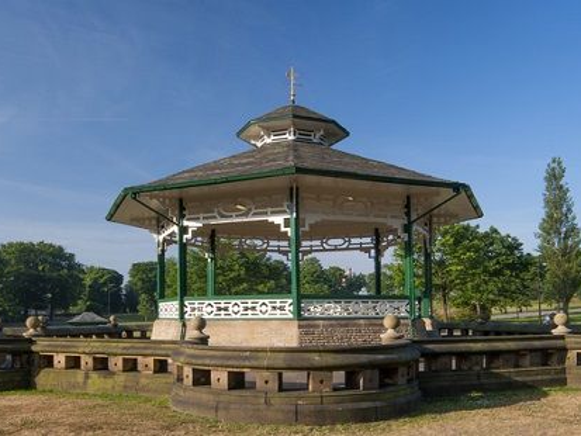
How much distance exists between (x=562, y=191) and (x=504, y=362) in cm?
5472

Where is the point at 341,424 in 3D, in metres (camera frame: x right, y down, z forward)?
(0.88, 3.56, 10.16)

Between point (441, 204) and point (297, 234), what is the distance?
4946mm

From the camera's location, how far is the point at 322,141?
72.8 ft

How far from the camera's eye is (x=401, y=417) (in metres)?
10.8

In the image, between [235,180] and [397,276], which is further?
[397,276]

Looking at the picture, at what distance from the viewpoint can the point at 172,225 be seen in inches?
756

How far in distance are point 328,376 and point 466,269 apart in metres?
38.1

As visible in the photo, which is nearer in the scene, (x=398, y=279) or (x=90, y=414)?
(x=90, y=414)

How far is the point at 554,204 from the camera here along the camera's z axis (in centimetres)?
6232

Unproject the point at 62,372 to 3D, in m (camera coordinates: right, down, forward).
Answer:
(-5.55, 3.75, 14.45)

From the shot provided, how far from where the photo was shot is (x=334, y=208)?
16.9 m

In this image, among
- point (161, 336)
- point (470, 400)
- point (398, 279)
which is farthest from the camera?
point (398, 279)

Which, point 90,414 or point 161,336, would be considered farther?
point 161,336

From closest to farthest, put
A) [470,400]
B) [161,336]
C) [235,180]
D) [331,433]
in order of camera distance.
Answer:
[331,433] → [470,400] → [235,180] → [161,336]

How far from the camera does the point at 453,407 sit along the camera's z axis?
11693 mm

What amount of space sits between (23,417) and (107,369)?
3.35 m

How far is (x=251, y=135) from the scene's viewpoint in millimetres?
23089

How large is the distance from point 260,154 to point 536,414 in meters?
11.5

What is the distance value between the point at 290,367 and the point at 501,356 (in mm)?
6388

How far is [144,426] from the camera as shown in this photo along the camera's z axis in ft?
32.5

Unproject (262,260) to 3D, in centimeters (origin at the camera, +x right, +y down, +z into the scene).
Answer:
(-276, 422, 5805)

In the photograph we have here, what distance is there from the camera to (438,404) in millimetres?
12048
